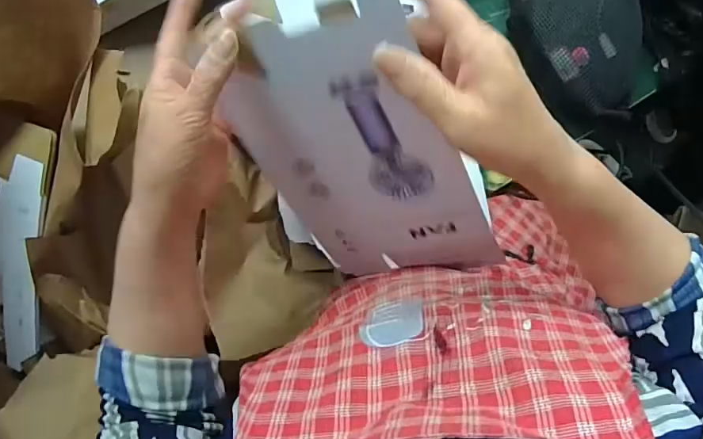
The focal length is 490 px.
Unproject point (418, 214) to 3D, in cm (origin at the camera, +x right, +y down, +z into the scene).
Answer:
(5.1, -0.4, 37.3)

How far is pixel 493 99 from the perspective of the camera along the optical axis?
224 mm

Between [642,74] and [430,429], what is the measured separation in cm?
49.6

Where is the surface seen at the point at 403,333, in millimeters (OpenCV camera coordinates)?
(31, 75, 316)

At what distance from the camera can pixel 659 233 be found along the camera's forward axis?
275 mm

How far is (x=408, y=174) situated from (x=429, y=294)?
0.308ft

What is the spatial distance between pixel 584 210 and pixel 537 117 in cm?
6.3

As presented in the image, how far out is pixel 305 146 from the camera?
0.332 m

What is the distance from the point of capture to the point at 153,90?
27.9 cm

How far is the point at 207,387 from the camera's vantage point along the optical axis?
35.2 cm

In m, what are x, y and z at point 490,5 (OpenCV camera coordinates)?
(0.162, -0.258, 0.533)

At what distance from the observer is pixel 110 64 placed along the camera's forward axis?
0.378 metres

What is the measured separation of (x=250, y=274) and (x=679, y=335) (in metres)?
0.390

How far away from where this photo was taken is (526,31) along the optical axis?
0.477 m

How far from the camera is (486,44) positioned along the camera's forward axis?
0.225 metres

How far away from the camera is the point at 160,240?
29.4 cm
